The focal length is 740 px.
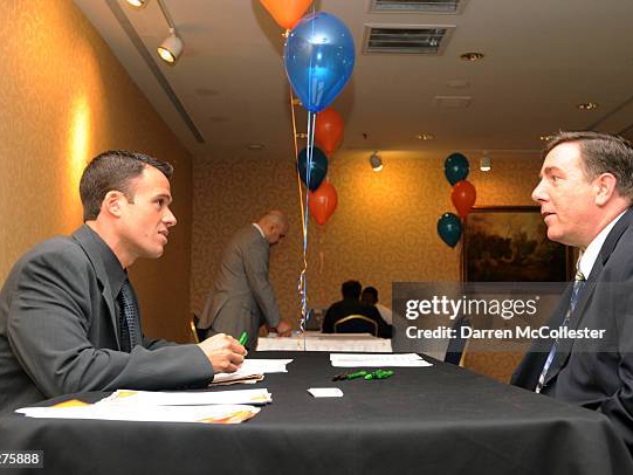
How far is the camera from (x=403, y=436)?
112cm

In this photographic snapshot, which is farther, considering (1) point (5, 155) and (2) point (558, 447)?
(1) point (5, 155)

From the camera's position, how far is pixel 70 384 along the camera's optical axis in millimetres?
1543

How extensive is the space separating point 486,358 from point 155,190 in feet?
27.5

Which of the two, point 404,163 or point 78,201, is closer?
point 78,201

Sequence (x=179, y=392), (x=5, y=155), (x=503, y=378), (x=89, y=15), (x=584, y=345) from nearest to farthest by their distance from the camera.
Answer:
(x=179, y=392), (x=584, y=345), (x=5, y=155), (x=89, y=15), (x=503, y=378)

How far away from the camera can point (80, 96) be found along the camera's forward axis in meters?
5.22

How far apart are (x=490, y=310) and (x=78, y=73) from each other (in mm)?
6476

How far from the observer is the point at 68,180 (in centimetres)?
507

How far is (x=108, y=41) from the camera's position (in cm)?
574

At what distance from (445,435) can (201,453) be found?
1.21 feet

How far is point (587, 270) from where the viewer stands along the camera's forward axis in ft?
6.86

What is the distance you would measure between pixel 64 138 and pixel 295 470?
430 centimetres

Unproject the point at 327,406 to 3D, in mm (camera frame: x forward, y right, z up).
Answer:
(1324, 19, -301)

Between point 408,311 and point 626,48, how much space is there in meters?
5.18

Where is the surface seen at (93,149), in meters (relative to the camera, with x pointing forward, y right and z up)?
(5.52, -1.65, 0.65)

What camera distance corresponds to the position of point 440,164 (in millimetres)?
10148

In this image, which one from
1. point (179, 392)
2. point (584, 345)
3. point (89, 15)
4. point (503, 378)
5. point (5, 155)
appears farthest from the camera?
point (503, 378)

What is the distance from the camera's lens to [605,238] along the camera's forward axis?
205 cm

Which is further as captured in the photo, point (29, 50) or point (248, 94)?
point (248, 94)

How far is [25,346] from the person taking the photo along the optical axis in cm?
162

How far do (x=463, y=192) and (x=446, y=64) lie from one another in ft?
9.01

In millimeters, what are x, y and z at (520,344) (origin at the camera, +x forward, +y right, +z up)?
(8878, 2441, -1284)
